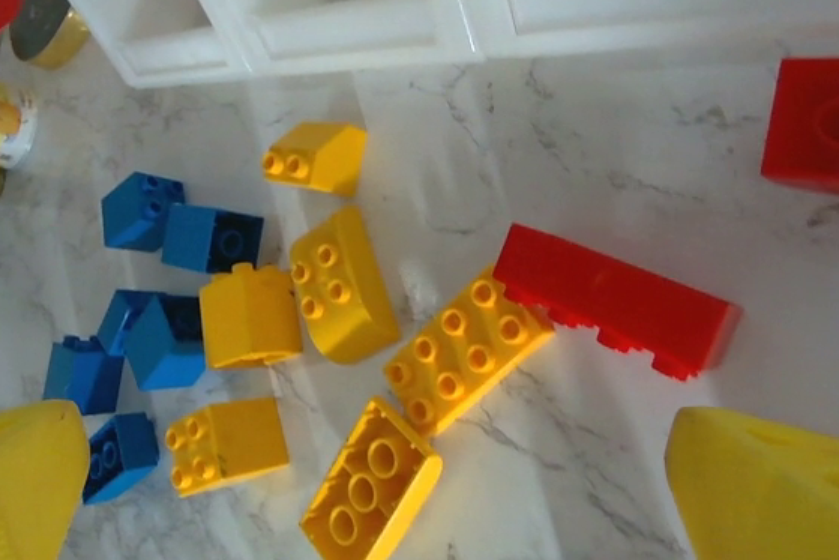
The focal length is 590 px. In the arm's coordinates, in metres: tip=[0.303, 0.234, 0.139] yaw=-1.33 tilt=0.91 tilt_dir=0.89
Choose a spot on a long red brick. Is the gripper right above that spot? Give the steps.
Long red brick: at (616, 301)
Going straight down, the gripper lands at: (620, 397)
Error right in the picture: about 0.011 m
Error up in the picture: about 0.027 m
Picture right, in the arm's axes = (cos(yaw), sin(yaw)) = (cos(-1.33), sin(-1.33)) = (0.238, -0.971)
Picture up, in the arm's axes = (-sin(yaw), cos(yaw)) = (0.971, 0.238)
Move = error right * picture right + error up * picture up = 0.011 * (0.238, -0.971) + 0.027 * (0.971, 0.238) = (0.029, -0.004) m
Target = tip + move = (0.303, 0.234) + (0.029, -0.004) = (0.332, 0.230) m
Distance to move = sqrt(0.029^2 + (-0.004)^2) = 0.029 m
Lined up (within 0.02 m)? 0.029 >= 0.02, so no
